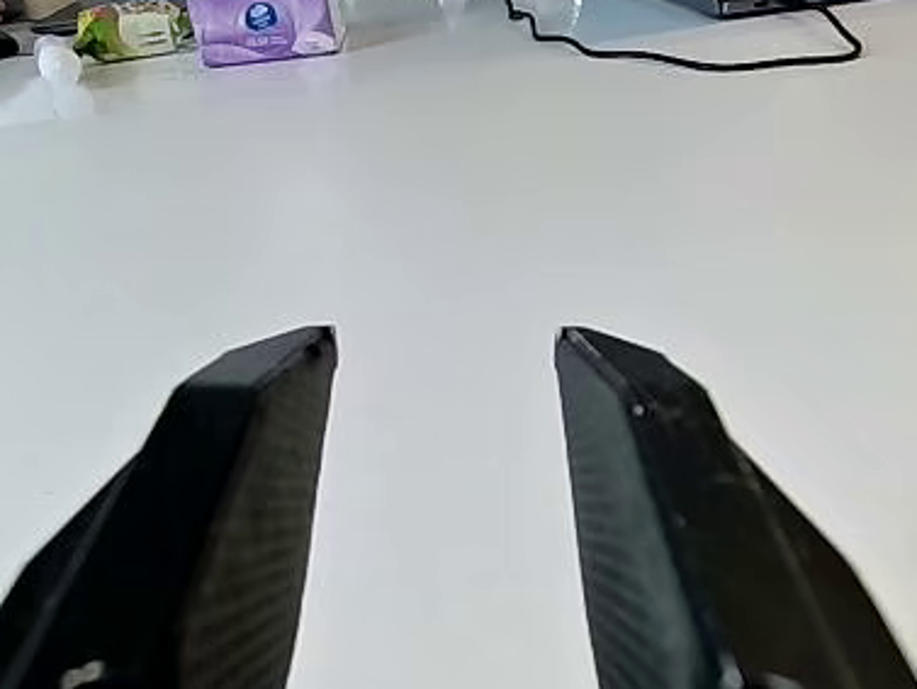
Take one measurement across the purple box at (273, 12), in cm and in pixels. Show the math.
Real size ≈ 12.1 cm
Edge pixels: (192, 22), (337, 5)
Apparent size = √((337 - 192)² + (22 - 5)²) = 146 px
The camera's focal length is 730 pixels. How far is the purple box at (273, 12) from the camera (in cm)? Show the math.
Distance = focal length · real size / apparent size = 730 · 12.1 / 146 = 60.5 cm
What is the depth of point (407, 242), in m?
0.322
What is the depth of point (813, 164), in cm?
34.9
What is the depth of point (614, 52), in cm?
53.7
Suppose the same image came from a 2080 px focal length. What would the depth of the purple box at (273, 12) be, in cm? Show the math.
Distance = focal length · real size / apparent size = 2080 · 12.1 / 146 = 172.4 cm
